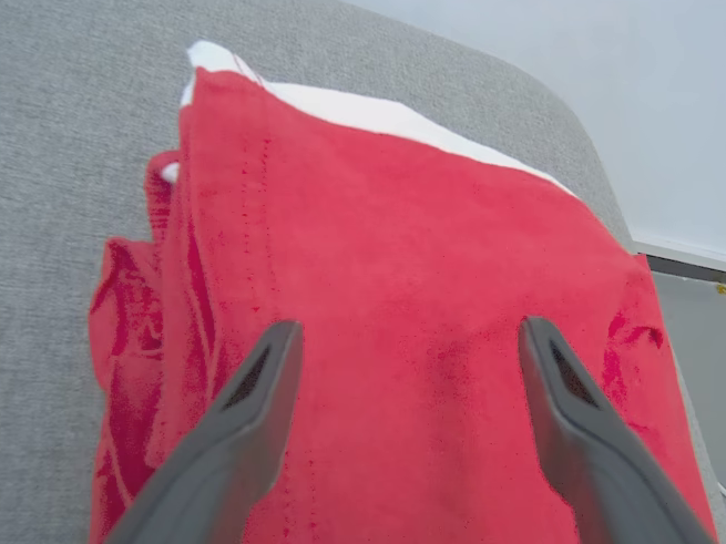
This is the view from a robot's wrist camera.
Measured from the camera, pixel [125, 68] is 23.7 cm away.
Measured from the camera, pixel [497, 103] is 34.9 cm away.
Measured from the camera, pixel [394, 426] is 12.5 cm away.
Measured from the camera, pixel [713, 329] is 87.5 cm away.
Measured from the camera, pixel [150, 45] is 25.1 cm away.
